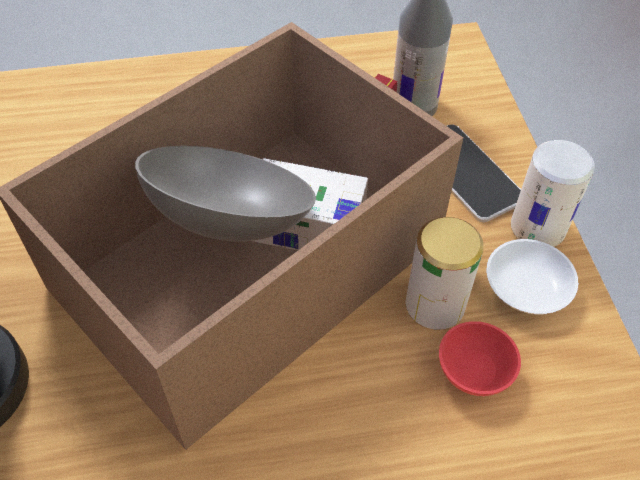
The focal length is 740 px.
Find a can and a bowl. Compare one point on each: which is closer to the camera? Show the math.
Can: at (443, 272), depth ≈ 71.8 cm
Bowl: at (532, 276), depth ≈ 84.6 cm
Compare the depths: 71.8 < 84.6
Answer: can
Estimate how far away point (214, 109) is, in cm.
84.3
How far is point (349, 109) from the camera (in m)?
0.856
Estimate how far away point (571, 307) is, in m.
0.826
